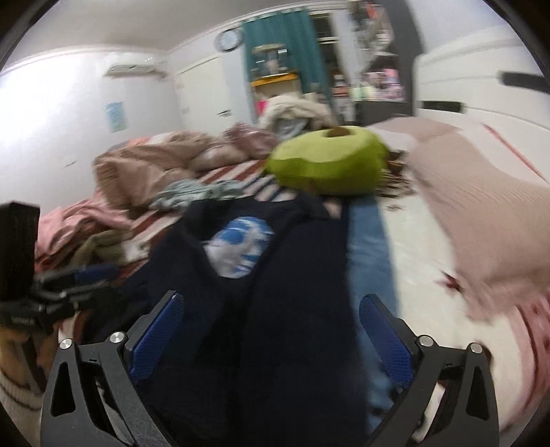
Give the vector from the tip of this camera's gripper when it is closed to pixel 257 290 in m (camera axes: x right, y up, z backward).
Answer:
(-0.016, -0.027, -0.105)

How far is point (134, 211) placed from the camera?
69.2cm

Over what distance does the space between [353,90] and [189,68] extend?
2.79 metres

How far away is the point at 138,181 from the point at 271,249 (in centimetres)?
64.1

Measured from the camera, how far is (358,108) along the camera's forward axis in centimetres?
138.7

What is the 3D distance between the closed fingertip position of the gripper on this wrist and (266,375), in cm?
10.2

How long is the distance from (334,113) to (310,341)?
3.05m

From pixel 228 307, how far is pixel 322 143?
44.7cm

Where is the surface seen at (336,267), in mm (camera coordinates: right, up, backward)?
(84, -43, -260)

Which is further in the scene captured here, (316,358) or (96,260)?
(96,260)

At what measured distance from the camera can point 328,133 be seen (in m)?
0.52

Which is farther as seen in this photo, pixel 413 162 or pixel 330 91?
pixel 330 91

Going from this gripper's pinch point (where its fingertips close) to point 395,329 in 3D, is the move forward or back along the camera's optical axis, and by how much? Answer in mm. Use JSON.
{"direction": "back", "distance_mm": 55}

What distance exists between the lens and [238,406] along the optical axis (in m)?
0.14

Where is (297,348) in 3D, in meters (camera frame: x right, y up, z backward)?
(0.026, -0.111, -0.184)

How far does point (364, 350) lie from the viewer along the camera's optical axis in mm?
179

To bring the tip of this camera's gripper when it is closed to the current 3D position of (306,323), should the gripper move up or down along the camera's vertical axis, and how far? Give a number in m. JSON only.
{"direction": "down", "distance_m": 0.056}

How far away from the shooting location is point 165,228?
55.0 cm

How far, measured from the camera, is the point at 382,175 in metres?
0.45

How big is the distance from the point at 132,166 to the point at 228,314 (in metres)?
0.70

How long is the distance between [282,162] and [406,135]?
2.030ft

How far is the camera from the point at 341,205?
477 mm

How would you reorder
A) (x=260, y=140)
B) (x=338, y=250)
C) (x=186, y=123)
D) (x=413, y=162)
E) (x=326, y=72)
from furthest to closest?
1. (x=186, y=123)
2. (x=326, y=72)
3. (x=260, y=140)
4. (x=413, y=162)
5. (x=338, y=250)

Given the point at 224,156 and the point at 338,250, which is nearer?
the point at 338,250

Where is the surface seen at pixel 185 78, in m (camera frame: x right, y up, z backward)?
(-1.456, 2.664, -2.706)

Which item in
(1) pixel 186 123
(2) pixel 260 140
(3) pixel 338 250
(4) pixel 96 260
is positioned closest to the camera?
(3) pixel 338 250

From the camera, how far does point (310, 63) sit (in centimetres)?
213.9
